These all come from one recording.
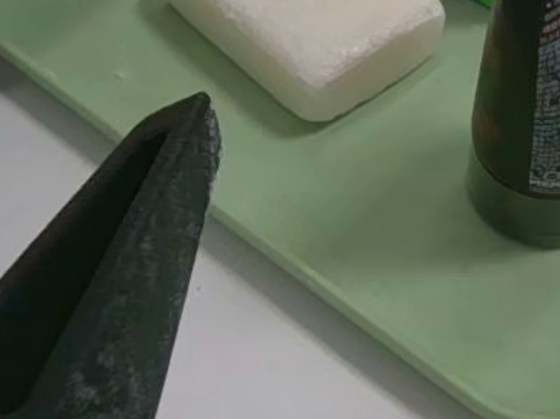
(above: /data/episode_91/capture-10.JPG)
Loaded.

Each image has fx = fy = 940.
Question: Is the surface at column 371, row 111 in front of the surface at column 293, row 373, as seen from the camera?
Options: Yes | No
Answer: No

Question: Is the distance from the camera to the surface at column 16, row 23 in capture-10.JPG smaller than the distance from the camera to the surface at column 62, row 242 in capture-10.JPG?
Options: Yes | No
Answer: No

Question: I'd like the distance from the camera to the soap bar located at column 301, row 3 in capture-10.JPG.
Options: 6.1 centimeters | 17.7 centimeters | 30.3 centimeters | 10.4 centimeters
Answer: 30.3 centimeters

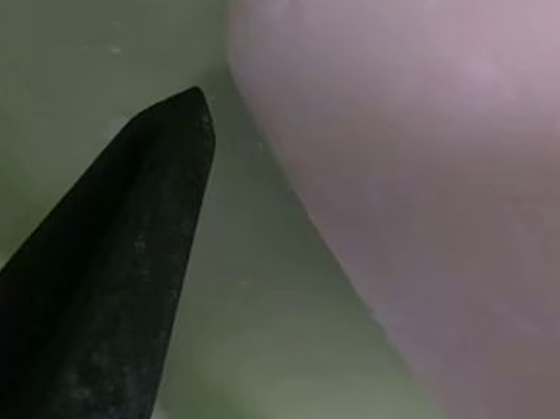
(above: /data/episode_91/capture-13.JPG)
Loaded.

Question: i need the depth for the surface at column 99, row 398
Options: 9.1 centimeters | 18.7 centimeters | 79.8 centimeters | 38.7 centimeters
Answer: 9.1 centimeters

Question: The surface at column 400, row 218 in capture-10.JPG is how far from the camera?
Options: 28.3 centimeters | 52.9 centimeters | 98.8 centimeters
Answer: 28.3 centimeters

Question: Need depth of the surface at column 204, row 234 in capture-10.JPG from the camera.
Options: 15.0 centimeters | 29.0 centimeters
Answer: 29.0 centimeters

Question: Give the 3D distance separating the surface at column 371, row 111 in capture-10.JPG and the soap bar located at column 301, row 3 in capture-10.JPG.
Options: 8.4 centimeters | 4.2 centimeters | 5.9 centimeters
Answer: 4.2 centimeters

